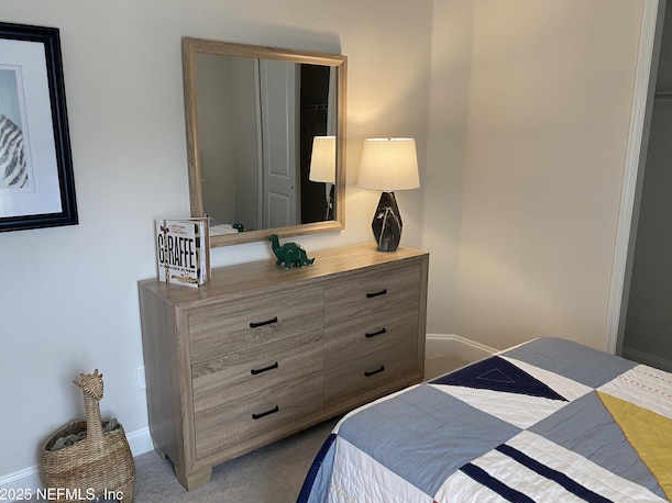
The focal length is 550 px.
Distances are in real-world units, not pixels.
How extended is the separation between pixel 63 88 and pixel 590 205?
2.48 meters

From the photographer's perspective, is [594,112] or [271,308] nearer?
[271,308]

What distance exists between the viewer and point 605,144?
2.73 meters

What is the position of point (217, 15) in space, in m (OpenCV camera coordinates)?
(-0.52, -1.03, 2.41)

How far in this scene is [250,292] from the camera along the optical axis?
2.24m

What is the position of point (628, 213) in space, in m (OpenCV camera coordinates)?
(1.44, -0.19, 2.69)

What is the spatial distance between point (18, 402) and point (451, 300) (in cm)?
247

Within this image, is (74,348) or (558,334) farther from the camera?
(558,334)

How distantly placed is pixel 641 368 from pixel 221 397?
1623 millimetres

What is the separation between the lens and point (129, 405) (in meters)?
2.44

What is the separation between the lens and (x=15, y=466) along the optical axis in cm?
219

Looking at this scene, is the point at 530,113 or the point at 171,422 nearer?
the point at 171,422

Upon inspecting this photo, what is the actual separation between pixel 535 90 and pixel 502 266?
101 centimetres

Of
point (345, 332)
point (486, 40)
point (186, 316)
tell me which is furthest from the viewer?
point (486, 40)

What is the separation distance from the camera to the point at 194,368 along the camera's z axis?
2150mm

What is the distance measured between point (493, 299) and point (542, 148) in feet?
3.10

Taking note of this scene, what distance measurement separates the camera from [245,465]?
242cm

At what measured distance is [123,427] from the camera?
2.43 metres

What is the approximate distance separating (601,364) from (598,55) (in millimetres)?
1561

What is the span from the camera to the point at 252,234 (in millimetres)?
2649

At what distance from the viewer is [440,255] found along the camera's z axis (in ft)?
11.6

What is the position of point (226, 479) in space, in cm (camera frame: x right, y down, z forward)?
(-47, 97, 233)

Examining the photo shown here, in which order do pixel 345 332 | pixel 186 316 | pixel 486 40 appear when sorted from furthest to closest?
pixel 486 40 > pixel 345 332 > pixel 186 316
